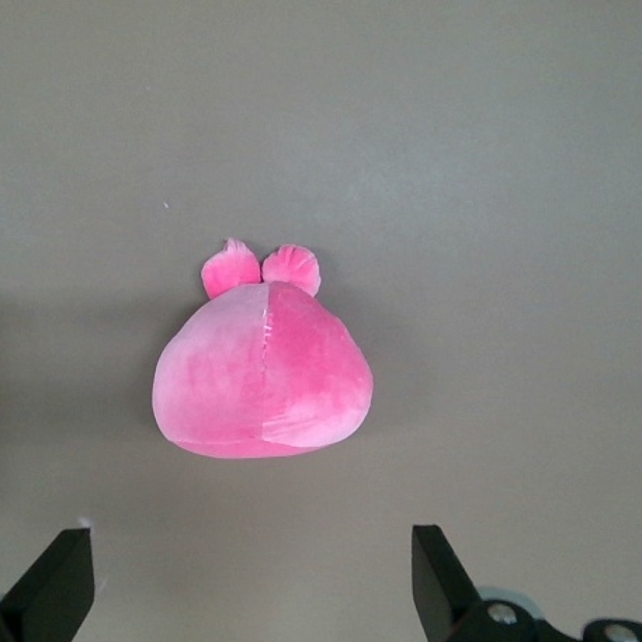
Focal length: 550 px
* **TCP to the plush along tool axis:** 26 centimeters
